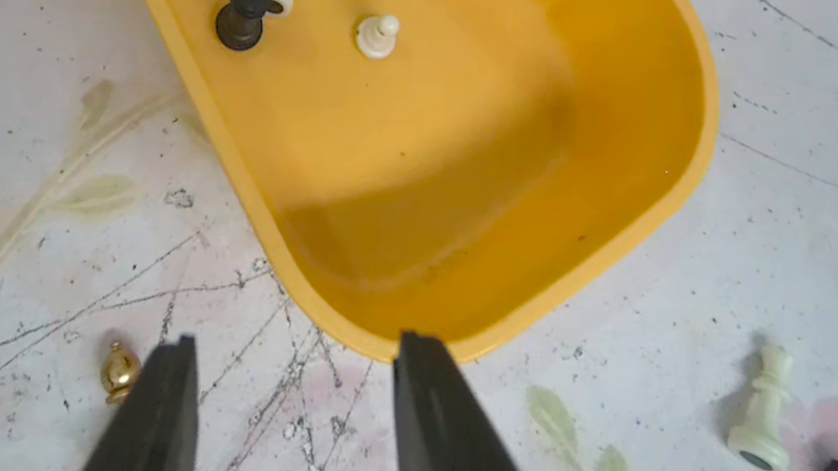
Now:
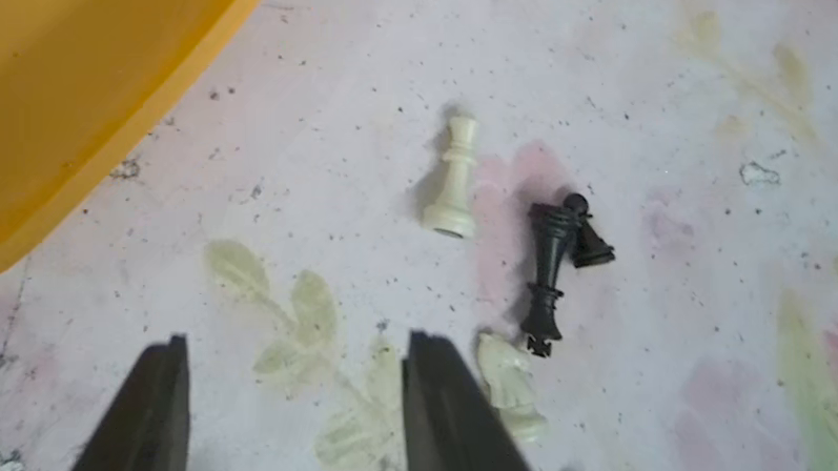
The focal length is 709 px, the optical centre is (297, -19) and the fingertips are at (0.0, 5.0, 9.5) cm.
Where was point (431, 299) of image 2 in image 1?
out of view
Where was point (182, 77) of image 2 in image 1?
[610, 252]
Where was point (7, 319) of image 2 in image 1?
[354, 391]
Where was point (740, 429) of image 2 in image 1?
out of view
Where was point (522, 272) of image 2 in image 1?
out of view
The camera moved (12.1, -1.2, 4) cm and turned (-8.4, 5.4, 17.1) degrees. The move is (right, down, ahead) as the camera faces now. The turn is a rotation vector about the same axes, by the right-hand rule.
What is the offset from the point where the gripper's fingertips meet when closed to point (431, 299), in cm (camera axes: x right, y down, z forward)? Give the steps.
In image 1: out of view, so can't triangulate
Estimated depth: about 25.2 cm
Right of the camera: about 4.8 cm
Down from the camera: about 10.6 cm
From the fingertips = (right, down, depth) - fingertips = (4.8, 10.6, 25.2) - (0.0, 5.0, 9.5) = (4.8, 5.6, 15.7) cm
Between the fingers? no
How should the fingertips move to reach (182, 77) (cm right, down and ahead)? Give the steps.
In image 1: (610, 252)
Lens distortion: small
Without the rotation = (610, 252) rotated by (8.4, -5.4, -17.1) degrees = (570, 46)
Parallax in x = 570 - 182 = 388 px
Pixels from centre = 570 - 297 = 273 px
Depth = (focal length * move right - pixels from centre * move ahead) / parallax = (709 * 12.1 - 273 * 4) / 388 = (8578.9 - 1092) / 388 = 7486.9 / 388 = 19.3 cm
Right of the camera: about -3.1 cm
Down from the camera: about 2.4 cm
From the fingertips = (right, down, depth) - fingertips = (-3.1, 2.4, 19.3) - (0.0, 5.0, 9.5) = (-3.1, -2.6, 9.8) cm
Between the fingers? no
